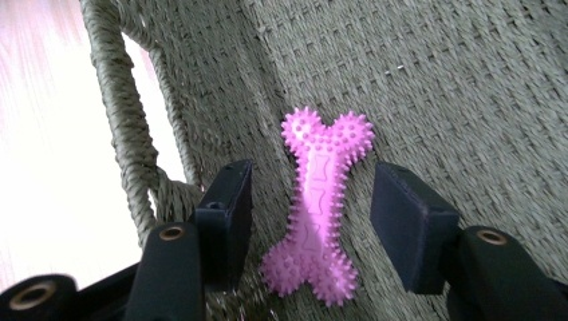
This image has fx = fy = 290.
Could you check if the surface at (x=247, y=149) is closer to the camera than 15 cm?
Answer: No
What distance is there between the pink spiky bone-shaped toy near (x=319, y=201) and the basket floor near (x=470, y=100)?
Answer: Roughly 12.1 cm
How far does the camera sit from the pink spiky bone-shaped toy near (x=319, y=201)?
Answer: Roughly 17.0 cm
What's the depth of the basket floor near (x=470, y=100) in this frame?
Answer: Roughly 18.8 cm
How far away from the viewer does the surface at (x=446, y=103) sit?
Answer: Roughly 19.1 cm
What is the distance between the camera and the surface at (x=512, y=181)?
Answer: Roughly 17.7 cm
how far is the surface at (x=284, y=179) from the surface at (x=358, y=221) in real life
Answer: Roughly 5.7 cm
Would you say the surface at (x=381, y=123) or the surface at (x=300, y=221) is farther from the camera?
Answer: The surface at (x=381, y=123)
